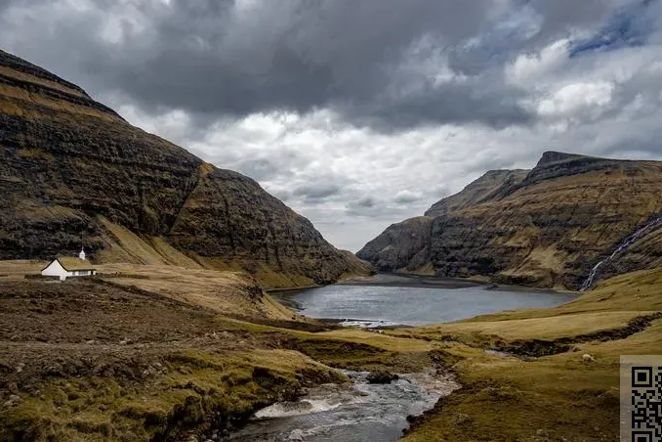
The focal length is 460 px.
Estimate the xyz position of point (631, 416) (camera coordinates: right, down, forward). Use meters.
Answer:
(18.35, 11.92, 28.01)

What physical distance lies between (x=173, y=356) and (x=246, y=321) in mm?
30481

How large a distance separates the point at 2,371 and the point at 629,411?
125 ft

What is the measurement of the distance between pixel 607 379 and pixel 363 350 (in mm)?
30282

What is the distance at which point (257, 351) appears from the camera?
49.0 metres

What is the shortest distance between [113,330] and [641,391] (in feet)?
153

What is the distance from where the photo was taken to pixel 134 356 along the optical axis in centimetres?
3581

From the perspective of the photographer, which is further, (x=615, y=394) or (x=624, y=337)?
(x=624, y=337)

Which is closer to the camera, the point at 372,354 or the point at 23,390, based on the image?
the point at 23,390

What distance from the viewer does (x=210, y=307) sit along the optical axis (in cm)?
7709

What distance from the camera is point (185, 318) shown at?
62.4m

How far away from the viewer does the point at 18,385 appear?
89.3ft

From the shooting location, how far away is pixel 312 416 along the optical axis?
36.8 metres

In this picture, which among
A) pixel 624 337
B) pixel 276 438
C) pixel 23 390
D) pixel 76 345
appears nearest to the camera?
pixel 23 390

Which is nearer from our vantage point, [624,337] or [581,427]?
[581,427]

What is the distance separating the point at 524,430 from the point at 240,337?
115 feet

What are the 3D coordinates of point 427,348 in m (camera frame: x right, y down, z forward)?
(12.86, 17.03, 61.93)

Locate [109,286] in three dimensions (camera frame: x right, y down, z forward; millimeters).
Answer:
(-34929, 10295, 74964)

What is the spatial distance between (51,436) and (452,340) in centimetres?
6060

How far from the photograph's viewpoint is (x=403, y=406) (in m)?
39.9

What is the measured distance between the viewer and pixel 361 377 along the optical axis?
50.3m

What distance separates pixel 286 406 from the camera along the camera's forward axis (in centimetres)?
3910

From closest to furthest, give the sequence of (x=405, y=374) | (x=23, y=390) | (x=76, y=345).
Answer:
(x=23, y=390) < (x=76, y=345) < (x=405, y=374)
